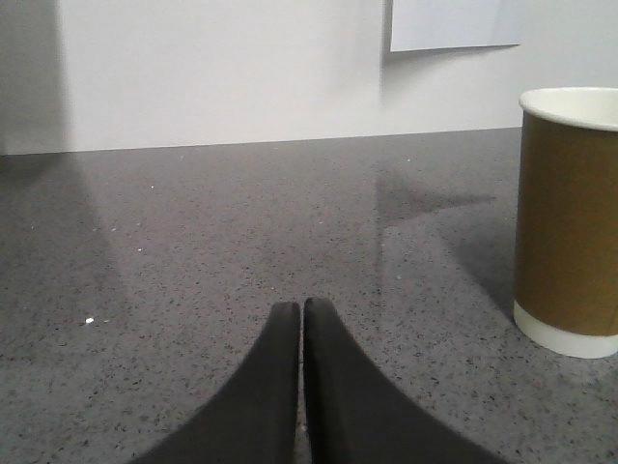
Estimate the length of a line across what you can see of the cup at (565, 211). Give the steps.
Actual span ≈ 14.3 cm
Edge pixels: (565, 88), (565, 354)
Span in pixels = 354 − 88 = 266 px
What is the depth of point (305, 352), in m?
0.106
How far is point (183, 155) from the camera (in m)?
0.616
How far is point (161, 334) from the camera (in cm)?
27.6
